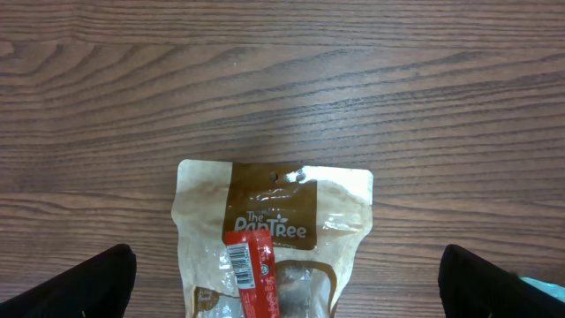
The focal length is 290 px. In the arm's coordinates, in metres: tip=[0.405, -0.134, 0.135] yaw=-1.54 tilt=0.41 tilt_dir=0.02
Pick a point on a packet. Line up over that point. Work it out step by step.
Packet: at (306, 202)
Going straight down, the gripper lands at: (281, 194)
Error right in the image ~ 0.020 m
Error up in the image ~ -0.006 m
Image right, in the arm's axes = (cos(yaw), sin(yaw)) = (cos(-1.54), sin(-1.54)) = (0.031, -1.000)
Image up, in the arm's axes = (-sin(yaw), cos(yaw)) = (1.000, 0.031)
Move = error right * image right + error up * image up = 0.020 * (0.031, -1.000) + (-0.006) * (1.000, 0.031) = (-0.005, -0.020) m
Goal = tip + move = (0.405, -0.134) + (-0.005, -0.020) = (0.400, -0.154) m
Length of the move = sqrt((-0.005)**2 + (-0.020)**2) = 0.021 m
Lined up to begin with (within 0.02 m)? 0.021 >= 0.02, so no
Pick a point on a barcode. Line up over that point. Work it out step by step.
Barcode: at (238, 250)
Going straight down, the gripper lands at: (281, 194)
Error right in the image ~ -0.030 m
Error up in the image ~ -0.037 m
Image right, in the arm's axes = (cos(yaw), sin(yaw)) = (cos(-1.54), sin(-1.54)) = (0.031, -1.000)
Image up, in the arm's axes = (-sin(yaw), cos(yaw)) = (1.000, 0.031)
Move = error right * image right + error up * image up = -0.030 * (0.031, -1.000) + (-0.037) * (1.000, 0.031) = (-0.038, 0.029) m
Goal = tip + move = (0.405, -0.134) + (-0.038, 0.029) = (0.367, -0.105) m
Length of the move = sqrt((-0.038)**2 + 0.029**2) = 0.048 m
Lined up to begin with (within 0.02 m)? 0.048 >= 0.02, so no
